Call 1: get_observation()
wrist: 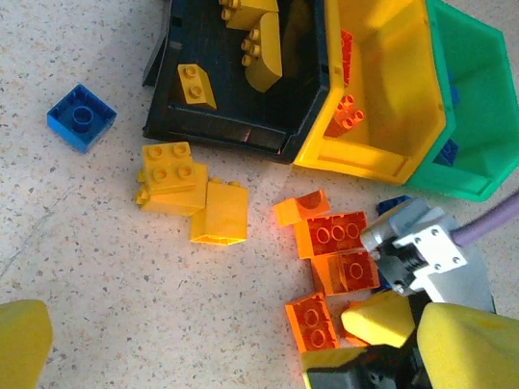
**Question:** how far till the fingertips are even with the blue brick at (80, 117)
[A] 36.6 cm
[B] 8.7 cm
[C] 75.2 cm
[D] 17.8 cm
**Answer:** D

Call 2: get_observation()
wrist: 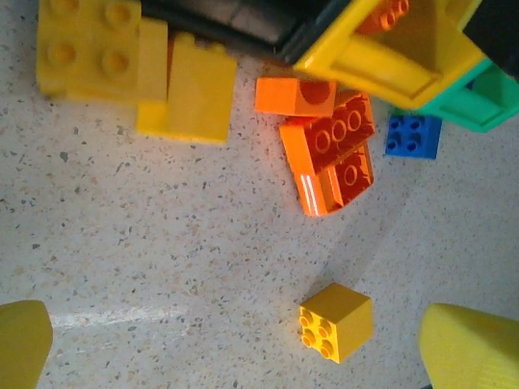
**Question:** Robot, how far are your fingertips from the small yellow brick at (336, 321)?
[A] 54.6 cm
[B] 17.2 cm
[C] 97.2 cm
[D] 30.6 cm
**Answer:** B

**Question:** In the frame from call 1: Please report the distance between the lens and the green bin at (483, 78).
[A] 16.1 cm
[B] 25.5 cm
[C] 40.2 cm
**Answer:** C

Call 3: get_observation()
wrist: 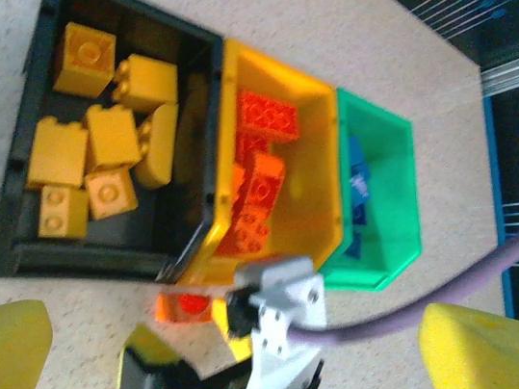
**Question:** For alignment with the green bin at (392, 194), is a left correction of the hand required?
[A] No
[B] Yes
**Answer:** A

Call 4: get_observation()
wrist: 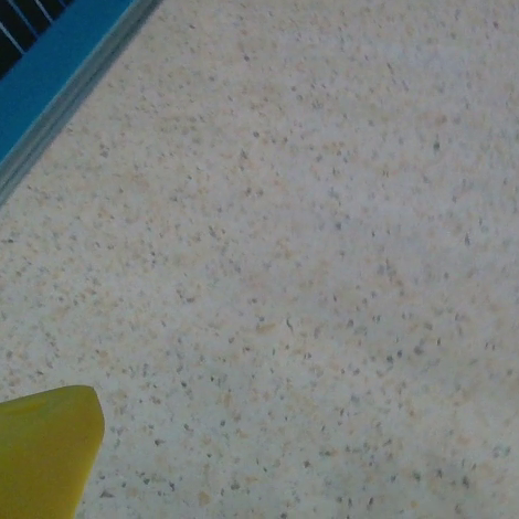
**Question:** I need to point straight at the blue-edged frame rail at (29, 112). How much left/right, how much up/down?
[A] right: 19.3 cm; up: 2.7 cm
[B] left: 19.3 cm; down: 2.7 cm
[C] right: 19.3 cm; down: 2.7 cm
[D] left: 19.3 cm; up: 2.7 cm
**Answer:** D

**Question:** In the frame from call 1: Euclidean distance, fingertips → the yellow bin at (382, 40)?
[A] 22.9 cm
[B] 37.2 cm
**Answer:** B

